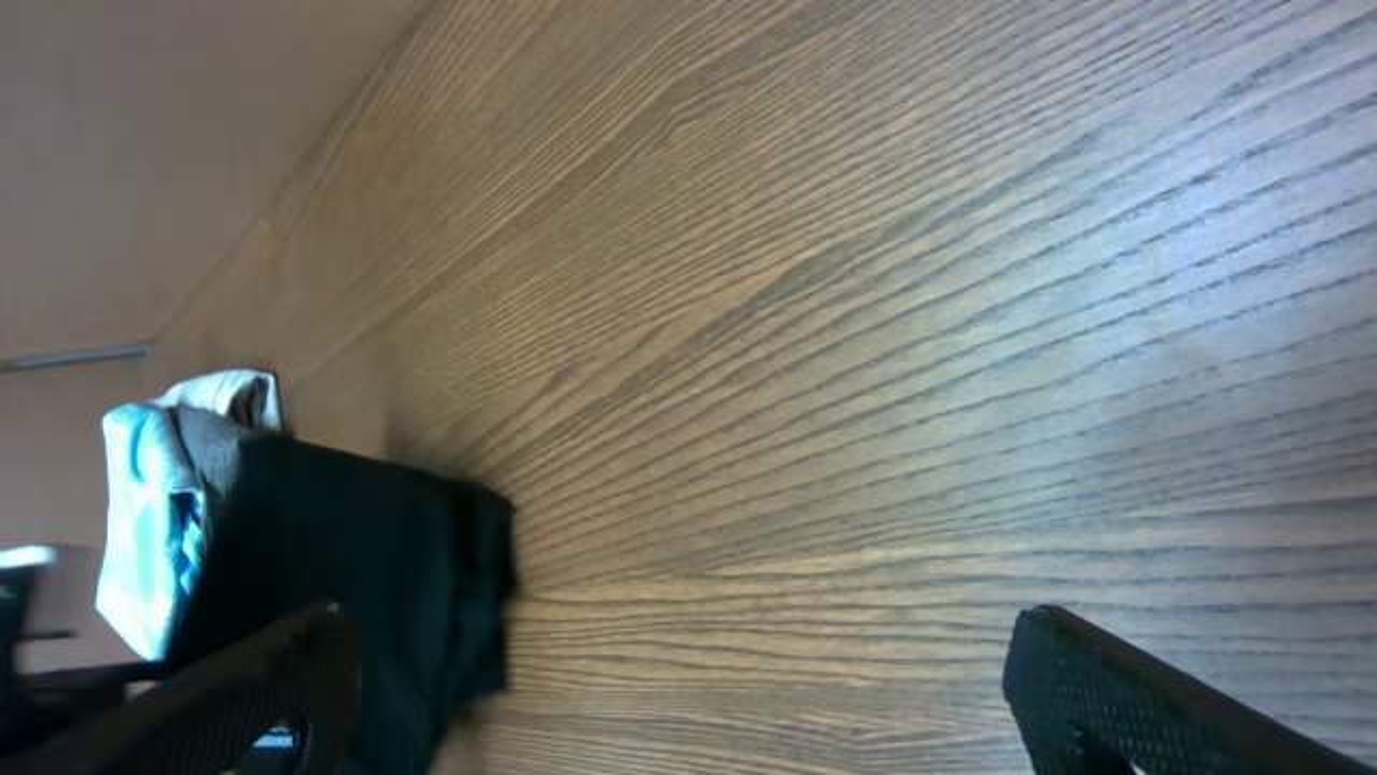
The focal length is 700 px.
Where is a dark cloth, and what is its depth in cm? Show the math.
Pixel: (375, 537)
Opposite edges: (210, 550), (503, 657)
Size in the image = √((503 − 210)² + (657 − 550)²) = 312 px
True size ≈ 18.4 cm
Depth = focal length × true size ÷ size in the image = 700 × 18.4 ÷ 312 = 41.3 cm
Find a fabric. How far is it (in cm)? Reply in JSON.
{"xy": [175, 433], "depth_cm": 62.0}
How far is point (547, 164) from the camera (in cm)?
38.3
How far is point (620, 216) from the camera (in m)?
0.351
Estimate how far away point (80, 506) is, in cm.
85.2
